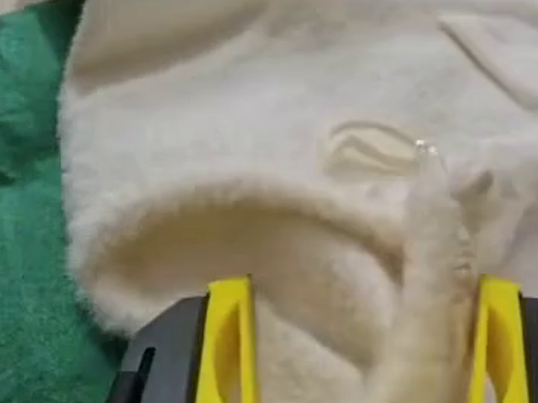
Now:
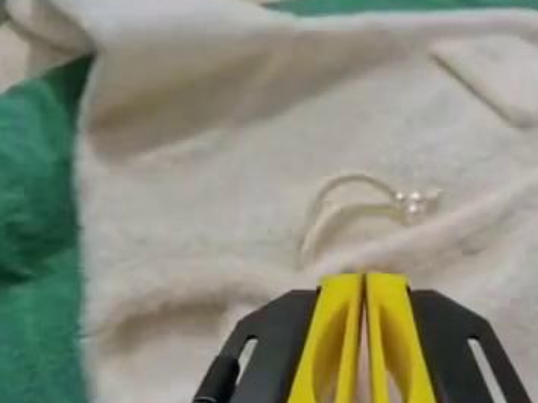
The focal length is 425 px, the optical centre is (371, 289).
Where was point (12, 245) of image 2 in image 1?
[3, 145]
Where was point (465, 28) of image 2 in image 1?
[473, 5]
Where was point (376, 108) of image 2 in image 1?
[389, 64]
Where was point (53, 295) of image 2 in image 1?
[38, 197]
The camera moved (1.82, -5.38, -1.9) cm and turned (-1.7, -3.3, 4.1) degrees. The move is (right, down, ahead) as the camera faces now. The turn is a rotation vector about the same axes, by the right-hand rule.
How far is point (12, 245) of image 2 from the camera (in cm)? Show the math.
In image 1: (3, 145)
Lens distortion: too large to triangulate
Depth ≈ 26.1 cm
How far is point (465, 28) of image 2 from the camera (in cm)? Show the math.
In image 1: (473, 5)
Lens distortion: too large to triangulate
Depth ≈ 48.0 cm
